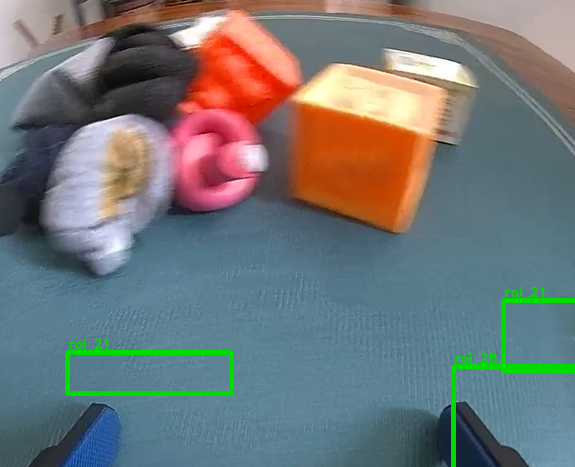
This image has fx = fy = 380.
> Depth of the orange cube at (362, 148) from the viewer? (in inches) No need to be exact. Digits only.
6
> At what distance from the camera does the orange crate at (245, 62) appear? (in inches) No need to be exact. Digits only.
7
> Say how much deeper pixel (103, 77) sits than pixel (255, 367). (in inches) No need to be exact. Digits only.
1
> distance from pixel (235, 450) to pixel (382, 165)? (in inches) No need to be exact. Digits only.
5
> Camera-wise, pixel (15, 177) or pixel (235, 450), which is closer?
pixel (235, 450)
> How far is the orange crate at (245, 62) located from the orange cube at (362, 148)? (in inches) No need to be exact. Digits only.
3
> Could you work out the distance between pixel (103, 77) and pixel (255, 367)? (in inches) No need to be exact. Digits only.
5
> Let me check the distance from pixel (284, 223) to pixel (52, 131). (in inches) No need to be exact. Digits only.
5
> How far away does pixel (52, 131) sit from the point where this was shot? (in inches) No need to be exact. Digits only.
6
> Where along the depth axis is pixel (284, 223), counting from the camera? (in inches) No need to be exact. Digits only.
7
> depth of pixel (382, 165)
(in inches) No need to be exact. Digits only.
6
